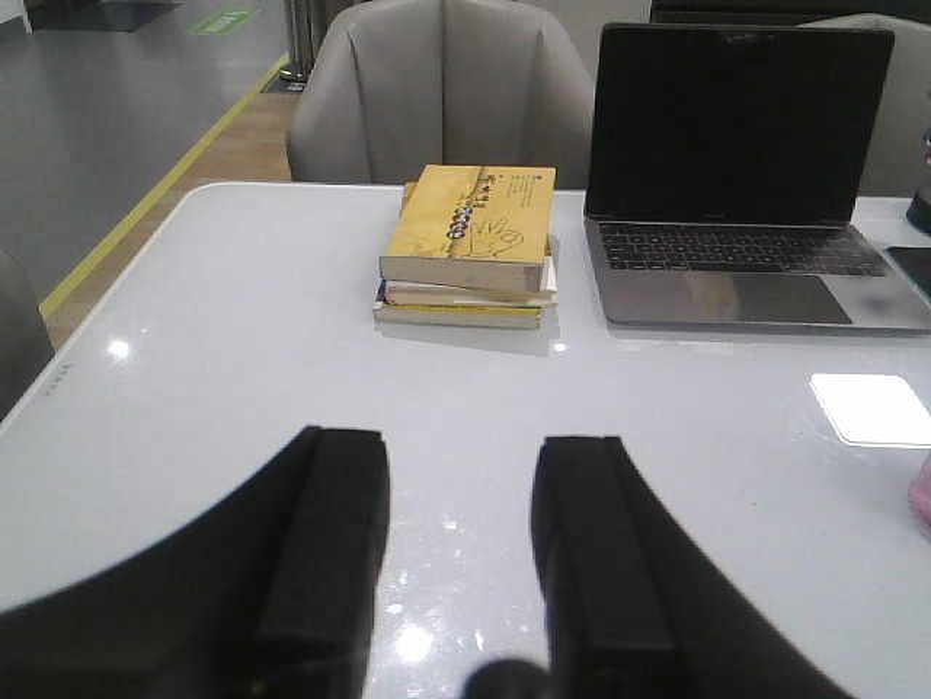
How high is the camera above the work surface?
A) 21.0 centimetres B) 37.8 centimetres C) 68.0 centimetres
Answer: B)
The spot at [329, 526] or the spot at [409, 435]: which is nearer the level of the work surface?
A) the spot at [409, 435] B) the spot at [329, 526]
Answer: A)
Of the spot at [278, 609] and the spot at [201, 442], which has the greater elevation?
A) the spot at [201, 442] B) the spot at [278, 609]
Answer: B)
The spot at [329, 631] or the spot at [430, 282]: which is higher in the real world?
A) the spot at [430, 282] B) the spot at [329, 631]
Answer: B)
